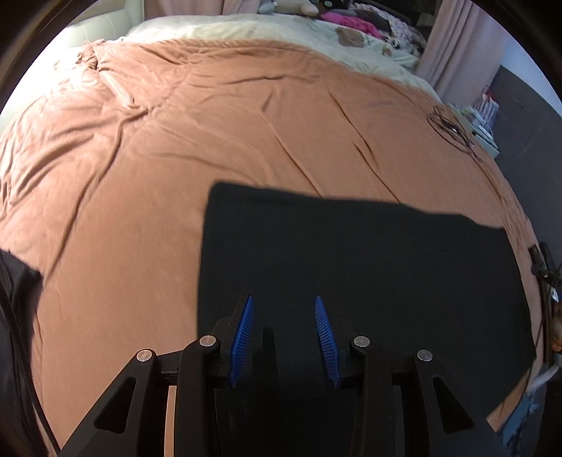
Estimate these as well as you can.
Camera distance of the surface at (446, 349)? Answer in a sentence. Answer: The surface at (446, 349) has a depth from the camera of 165 mm.
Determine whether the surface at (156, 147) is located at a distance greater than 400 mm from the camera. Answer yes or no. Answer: no
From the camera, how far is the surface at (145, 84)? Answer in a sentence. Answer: The photo places the surface at (145, 84) at a depth of 363 mm.
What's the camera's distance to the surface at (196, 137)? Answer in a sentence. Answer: The distance from the camera to the surface at (196, 137) is 272 mm.
